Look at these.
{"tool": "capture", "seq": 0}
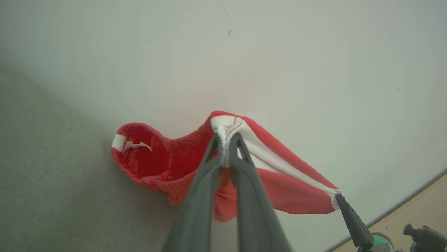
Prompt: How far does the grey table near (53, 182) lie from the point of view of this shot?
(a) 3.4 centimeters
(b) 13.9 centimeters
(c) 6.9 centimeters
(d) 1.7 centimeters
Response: b

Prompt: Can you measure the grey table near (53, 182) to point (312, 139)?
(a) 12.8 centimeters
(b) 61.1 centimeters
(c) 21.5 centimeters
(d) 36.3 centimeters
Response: b

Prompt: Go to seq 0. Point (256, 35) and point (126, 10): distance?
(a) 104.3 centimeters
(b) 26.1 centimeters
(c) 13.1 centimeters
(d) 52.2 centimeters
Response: b

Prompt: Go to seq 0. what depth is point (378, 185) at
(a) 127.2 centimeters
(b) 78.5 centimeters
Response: b

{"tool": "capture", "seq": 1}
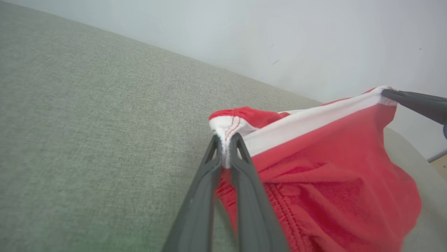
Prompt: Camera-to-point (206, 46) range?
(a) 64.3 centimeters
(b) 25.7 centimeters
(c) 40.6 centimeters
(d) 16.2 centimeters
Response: c

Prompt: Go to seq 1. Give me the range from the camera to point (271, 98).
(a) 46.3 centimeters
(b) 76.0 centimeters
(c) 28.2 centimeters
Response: c

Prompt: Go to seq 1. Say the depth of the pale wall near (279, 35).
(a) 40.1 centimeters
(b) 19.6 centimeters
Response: a

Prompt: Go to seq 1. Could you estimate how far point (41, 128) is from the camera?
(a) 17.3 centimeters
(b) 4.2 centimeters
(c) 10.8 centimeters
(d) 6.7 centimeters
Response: c

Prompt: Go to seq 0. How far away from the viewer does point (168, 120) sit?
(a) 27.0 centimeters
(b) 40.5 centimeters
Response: b

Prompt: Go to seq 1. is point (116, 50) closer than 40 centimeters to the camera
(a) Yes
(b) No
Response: a

